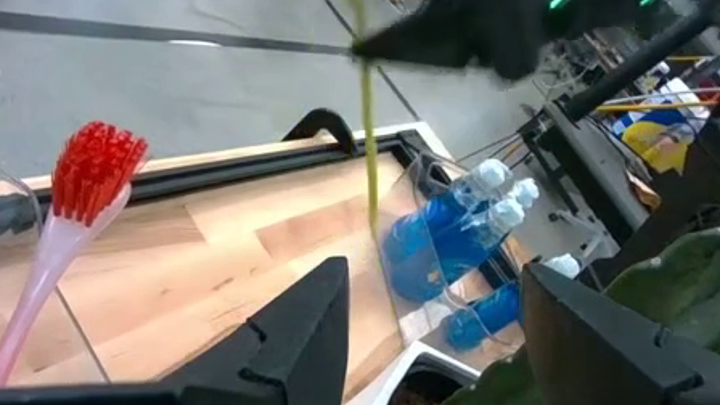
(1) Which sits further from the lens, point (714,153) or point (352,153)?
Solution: Point (352,153)
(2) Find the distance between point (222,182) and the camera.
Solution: 518 millimeters
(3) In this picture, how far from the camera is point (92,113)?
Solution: 1563 millimeters
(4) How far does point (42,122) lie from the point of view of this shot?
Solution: 1437 millimeters
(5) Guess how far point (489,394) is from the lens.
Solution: 280 millimeters
